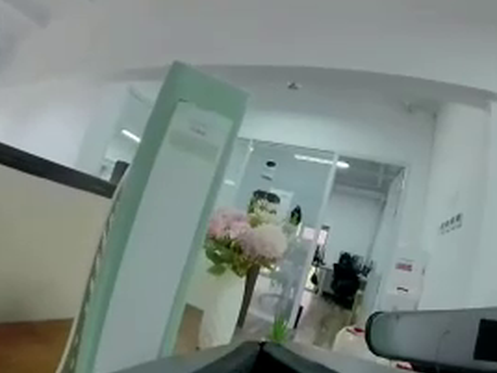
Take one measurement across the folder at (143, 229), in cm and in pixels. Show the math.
Actual size: about 4.1 cm
Endpoints: (106, 218), (200, 246)
Size in the image = sqrt((200 - 106)^2 + (246 - 218)^2) = 98 px
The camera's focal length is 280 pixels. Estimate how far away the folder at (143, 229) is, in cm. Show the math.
Depth = focal length * actual size / size in the image = 280 * 4.1 / 98 = 11.7 cm
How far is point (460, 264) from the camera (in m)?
1.47
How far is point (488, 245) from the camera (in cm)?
122.6
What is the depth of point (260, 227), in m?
0.52
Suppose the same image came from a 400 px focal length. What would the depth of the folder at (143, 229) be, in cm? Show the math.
Depth = focal length * actual size / size in the image = 400 * 4.1 / 98 = 16.7 cm
